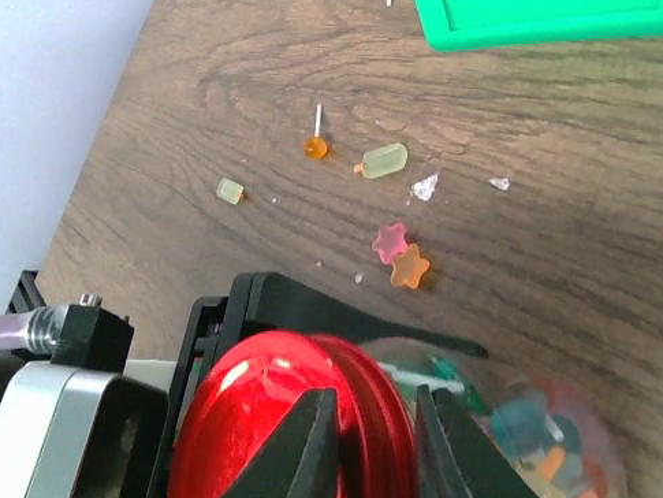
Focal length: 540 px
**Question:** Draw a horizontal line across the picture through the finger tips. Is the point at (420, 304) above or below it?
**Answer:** Above

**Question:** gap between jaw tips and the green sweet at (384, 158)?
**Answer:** 8.2 inches

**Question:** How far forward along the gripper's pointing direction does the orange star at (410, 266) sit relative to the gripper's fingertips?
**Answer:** 6.1 inches

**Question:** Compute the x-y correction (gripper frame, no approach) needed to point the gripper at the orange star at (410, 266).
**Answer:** Right: 0.7 inches / down: 2.2 inches

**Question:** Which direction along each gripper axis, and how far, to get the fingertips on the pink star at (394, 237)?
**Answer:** Right: 0.4 inches / down: 1.9 inches / forward: 6.8 inches

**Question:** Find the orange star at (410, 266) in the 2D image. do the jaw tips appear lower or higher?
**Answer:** Lower

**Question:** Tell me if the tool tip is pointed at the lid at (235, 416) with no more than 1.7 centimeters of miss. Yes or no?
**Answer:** No

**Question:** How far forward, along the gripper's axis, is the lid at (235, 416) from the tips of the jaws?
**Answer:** 0.7 inches

